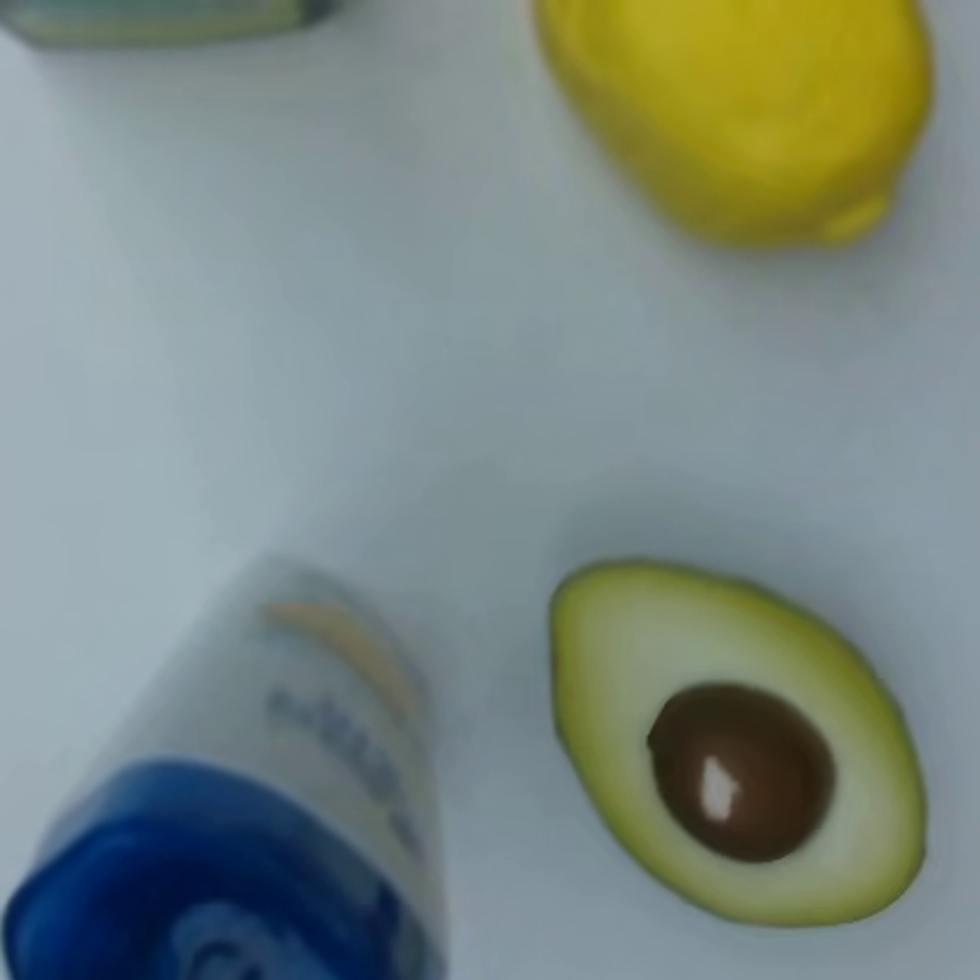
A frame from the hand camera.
Prompt: Should the TCP slide left or right to align with the avocado near <738, 743>?
(A) right
(B) left
Response: (A) right

Prompt: If the gripper were to line up with the white blue-capped bottle near <224, 931>, would it shift left or right?
(A) right
(B) left
Response: (B) left

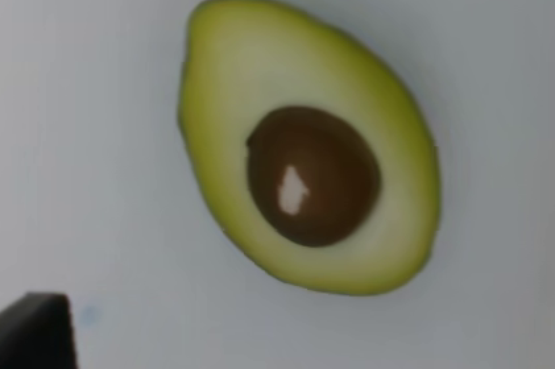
Prompt: Should the TCP slide left or right to align with the avocado near <310, 144>?
(A) left
(B) right
Response: (A) left

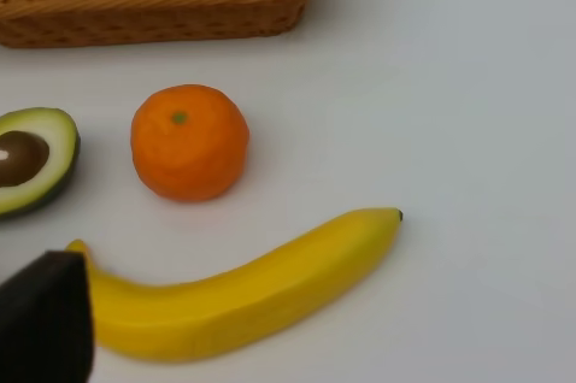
Prompt: Should the TCP slide left or right to align with the orange near <187, 131>?
(A) right
(B) left
Response: (B) left

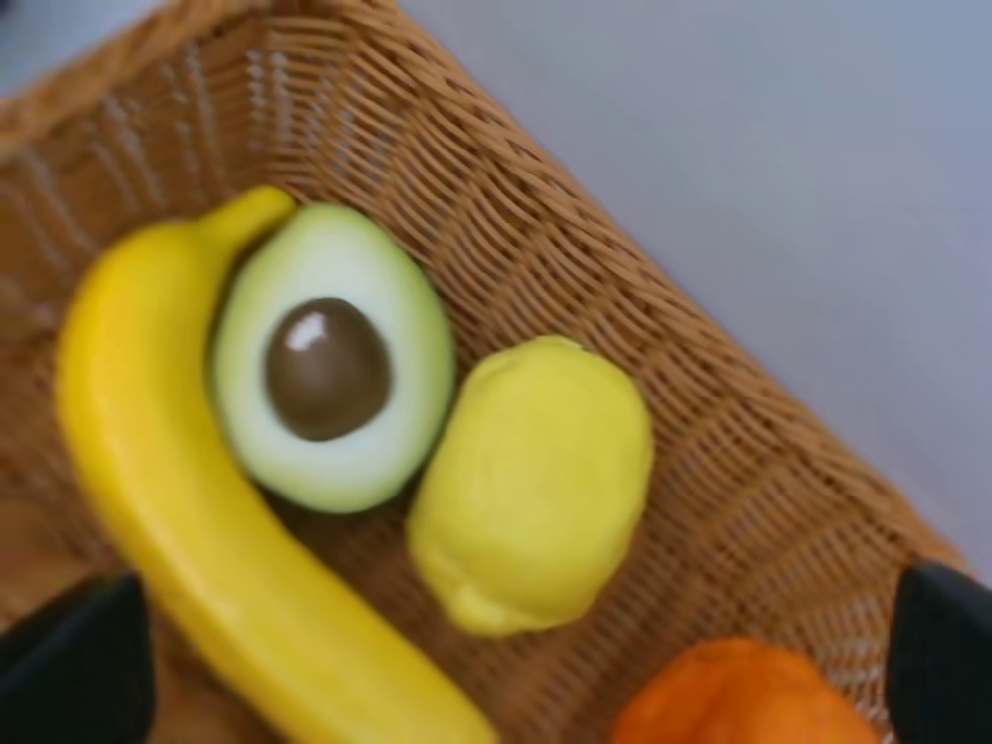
Prompt: Should the TCP slide left or right to align with the banana near <273, 620>?
(A) right
(B) left
Response: (B) left

